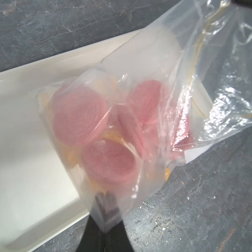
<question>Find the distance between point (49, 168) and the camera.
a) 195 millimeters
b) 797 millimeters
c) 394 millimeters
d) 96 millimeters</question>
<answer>a) 195 millimeters</answer>
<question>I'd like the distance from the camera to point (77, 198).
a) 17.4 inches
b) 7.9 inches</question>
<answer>b) 7.9 inches</answer>
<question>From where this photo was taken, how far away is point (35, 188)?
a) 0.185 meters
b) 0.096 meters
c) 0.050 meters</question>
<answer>a) 0.185 meters</answer>
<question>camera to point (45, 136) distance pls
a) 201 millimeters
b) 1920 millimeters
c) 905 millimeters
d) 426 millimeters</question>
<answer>a) 201 millimeters</answer>
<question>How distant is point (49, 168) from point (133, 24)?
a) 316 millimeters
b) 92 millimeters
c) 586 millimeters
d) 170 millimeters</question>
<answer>a) 316 millimeters</answer>
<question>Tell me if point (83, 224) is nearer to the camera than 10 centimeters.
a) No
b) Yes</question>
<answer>a) No</answer>
